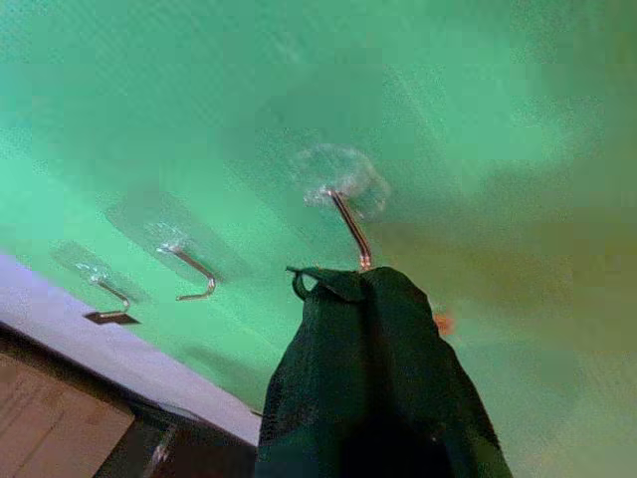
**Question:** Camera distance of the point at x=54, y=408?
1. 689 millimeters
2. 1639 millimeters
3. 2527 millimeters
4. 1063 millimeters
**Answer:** 1.

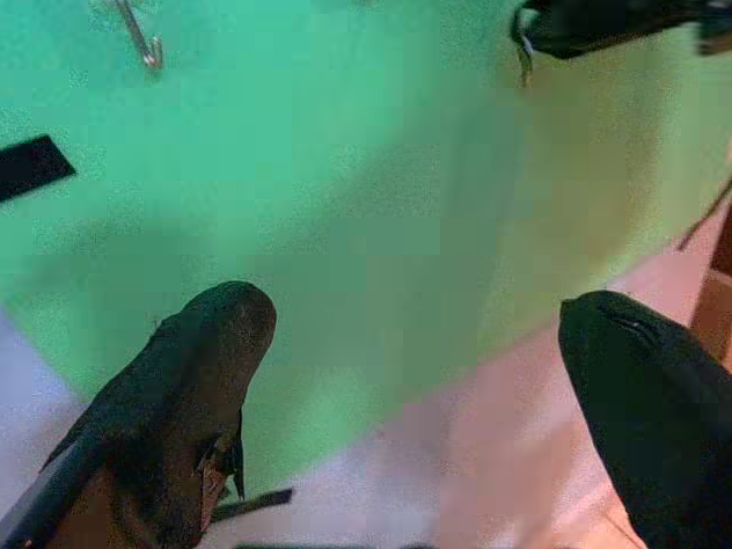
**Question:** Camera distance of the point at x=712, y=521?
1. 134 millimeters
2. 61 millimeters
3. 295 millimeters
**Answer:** 2.

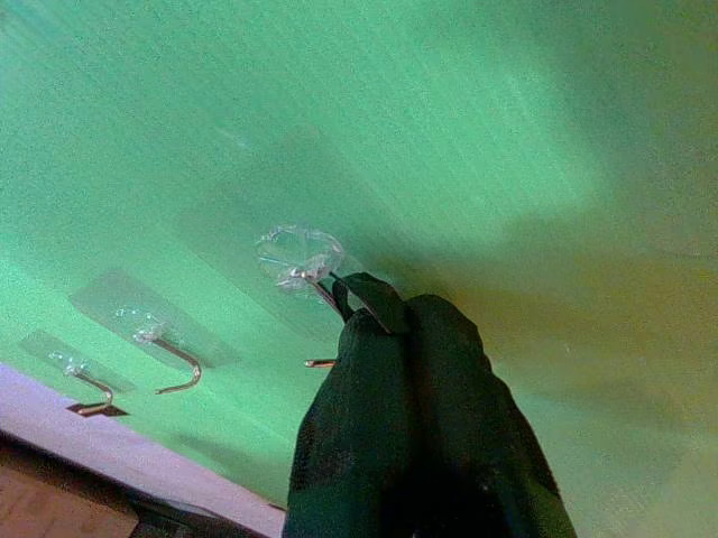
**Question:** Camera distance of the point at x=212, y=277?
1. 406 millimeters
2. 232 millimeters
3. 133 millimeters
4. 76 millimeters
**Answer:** 3.

